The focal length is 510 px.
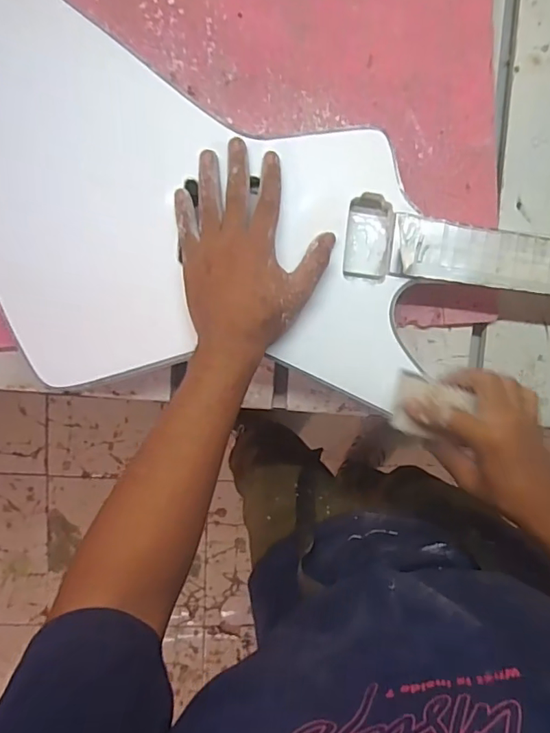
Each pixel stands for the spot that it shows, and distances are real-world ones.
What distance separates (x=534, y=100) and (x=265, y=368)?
39.3 cm

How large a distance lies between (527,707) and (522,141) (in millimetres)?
515

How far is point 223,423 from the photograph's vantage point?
1.375 feet

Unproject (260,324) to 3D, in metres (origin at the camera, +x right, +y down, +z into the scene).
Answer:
(-0.004, -0.031, 0.445)

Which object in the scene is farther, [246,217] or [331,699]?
[246,217]

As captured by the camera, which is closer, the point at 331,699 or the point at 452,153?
the point at 331,699

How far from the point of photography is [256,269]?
450mm

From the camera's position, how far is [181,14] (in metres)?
0.54

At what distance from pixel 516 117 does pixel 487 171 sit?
6.6 centimetres

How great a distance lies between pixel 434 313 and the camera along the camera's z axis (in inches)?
20.25

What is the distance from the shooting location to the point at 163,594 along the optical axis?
1.195ft

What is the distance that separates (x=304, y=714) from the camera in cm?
27.2

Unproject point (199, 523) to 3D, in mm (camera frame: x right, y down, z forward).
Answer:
(-51, 126, 401)

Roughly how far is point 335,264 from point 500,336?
7.85 inches

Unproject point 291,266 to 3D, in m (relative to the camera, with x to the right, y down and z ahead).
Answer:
(0.024, -0.086, 0.477)

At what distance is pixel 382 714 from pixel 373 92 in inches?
20.79

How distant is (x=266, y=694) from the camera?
303mm

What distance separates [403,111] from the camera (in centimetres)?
51.3

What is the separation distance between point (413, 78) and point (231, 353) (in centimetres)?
33.4

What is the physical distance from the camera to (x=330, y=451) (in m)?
1.45
